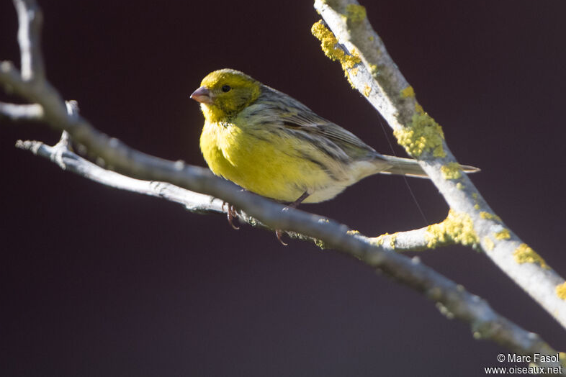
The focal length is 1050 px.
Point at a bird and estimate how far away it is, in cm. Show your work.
Location: (283, 143)
Edge pixels: (190, 95), (477, 170)
Apparent span = √((477 − 190)² + (170 − 95)²) = 297 px
Actual span ≈ 12.3 cm
Depth = focal length × actual span / apparent span = 1050 × 12.3 / 297 = 43.5 cm
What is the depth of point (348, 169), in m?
0.44
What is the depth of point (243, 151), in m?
0.41
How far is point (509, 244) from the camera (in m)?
0.28
